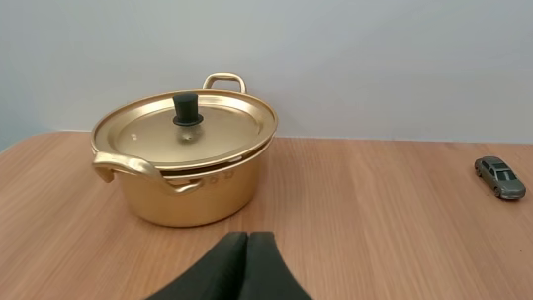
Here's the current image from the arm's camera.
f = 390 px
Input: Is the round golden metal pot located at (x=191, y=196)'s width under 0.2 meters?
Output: yes
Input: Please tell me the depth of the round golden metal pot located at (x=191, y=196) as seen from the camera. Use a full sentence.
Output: The round golden metal pot located at (x=191, y=196) sits 321 millimeters from the camera.
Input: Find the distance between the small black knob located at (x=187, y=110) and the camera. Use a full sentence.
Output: The camera sees the small black knob located at (x=187, y=110) at a depth of 346 millimeters.
